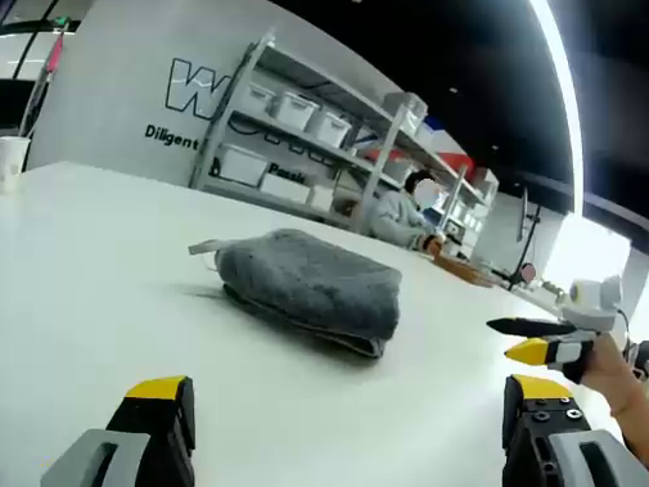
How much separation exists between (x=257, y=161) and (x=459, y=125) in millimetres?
3321

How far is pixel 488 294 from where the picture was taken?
961mm

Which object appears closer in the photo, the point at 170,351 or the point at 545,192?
the point at 170,351

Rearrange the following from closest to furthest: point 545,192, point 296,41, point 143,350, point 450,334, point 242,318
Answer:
point 143,350 < point 242,318 < point 450,334 < point 296,41 < point 545,192

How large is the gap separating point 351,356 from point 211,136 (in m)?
2.438

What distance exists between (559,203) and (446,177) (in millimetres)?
3124

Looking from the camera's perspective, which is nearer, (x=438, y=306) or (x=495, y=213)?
(x=438, y=306)

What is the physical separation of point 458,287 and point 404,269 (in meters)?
0.245

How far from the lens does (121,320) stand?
148 millimetres

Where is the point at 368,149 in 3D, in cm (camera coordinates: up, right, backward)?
(113.6, 51.0, -312.5)

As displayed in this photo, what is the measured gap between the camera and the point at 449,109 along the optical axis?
3380 millimetres

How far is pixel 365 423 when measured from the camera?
0.476ft

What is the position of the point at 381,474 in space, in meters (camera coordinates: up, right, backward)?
(-0.123, 0.028, -0.104)

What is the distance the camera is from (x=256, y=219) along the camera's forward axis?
69.7cm

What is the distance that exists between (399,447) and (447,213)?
3.832m

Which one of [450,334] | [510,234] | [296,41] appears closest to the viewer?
[450,334]

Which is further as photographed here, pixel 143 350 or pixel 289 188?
pixel 289 188

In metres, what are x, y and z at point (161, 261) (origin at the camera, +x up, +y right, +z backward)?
(-0.017, -0.181, -0.263)

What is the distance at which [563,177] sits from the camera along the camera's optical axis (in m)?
3.308

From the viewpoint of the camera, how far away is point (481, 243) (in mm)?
5288

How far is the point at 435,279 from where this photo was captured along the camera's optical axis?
0.824m

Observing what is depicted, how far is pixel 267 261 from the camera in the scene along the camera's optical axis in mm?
239

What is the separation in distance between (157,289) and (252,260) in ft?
0.309
